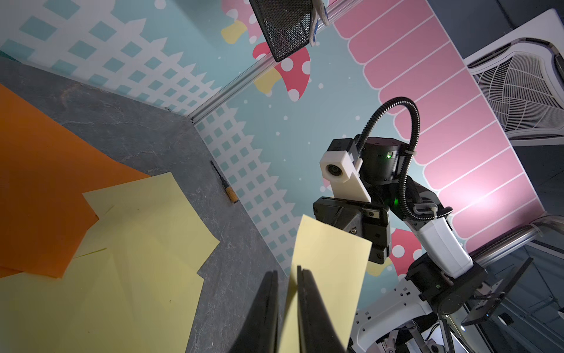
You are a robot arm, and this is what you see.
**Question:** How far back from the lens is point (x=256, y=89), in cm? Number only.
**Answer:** 77.3

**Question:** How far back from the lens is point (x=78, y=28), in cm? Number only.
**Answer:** 32.8

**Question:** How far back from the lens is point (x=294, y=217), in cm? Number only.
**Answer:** 79.1

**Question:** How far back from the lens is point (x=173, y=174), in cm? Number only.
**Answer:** 46.3

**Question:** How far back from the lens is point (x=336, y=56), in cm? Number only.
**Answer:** 73.7

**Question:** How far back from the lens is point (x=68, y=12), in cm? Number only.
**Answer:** 30.5

